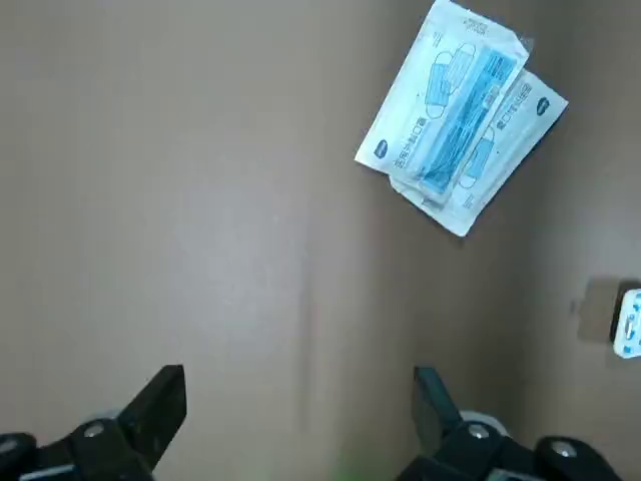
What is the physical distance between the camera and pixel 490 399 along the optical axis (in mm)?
660

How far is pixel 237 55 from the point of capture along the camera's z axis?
544 mm

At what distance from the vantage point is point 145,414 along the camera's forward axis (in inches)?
4.34

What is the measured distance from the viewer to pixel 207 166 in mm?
575

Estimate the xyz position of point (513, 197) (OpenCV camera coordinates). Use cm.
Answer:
(29.1, -7.3, 58.9)

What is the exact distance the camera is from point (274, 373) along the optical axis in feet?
2.120

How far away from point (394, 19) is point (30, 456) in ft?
1.965

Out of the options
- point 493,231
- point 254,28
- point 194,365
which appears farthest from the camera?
point 194,365

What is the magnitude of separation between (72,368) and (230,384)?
0.865 ft

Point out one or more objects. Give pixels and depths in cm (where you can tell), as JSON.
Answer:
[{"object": "brown bench", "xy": [199, 199], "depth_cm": 58.6}, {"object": "small white medicine box", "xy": [629, 324]}]

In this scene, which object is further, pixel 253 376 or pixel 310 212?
pixel 253 376

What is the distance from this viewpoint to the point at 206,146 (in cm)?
56.9

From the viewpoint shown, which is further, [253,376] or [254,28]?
[253,376]

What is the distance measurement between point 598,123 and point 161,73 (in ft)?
2.093

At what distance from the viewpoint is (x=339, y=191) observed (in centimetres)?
58.5

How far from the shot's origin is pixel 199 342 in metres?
0.633

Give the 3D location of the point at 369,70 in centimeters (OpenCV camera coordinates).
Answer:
(6.6, -24.9, 54.9)

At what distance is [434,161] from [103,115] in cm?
48.2
